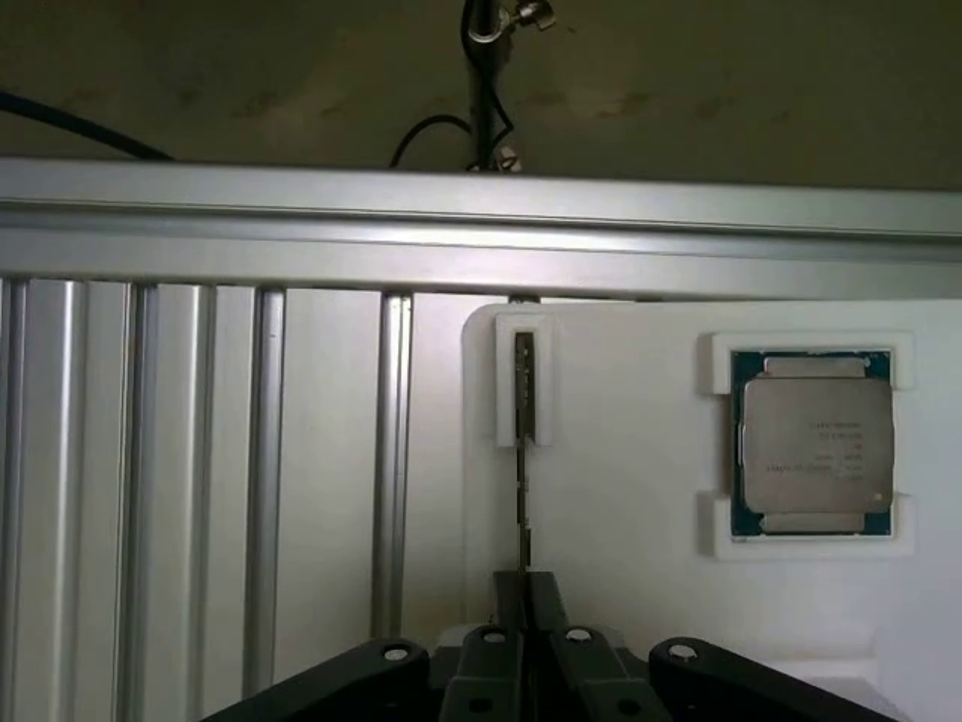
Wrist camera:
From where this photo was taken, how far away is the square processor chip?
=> around 16.4 cm
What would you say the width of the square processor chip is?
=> around 4.4 cm
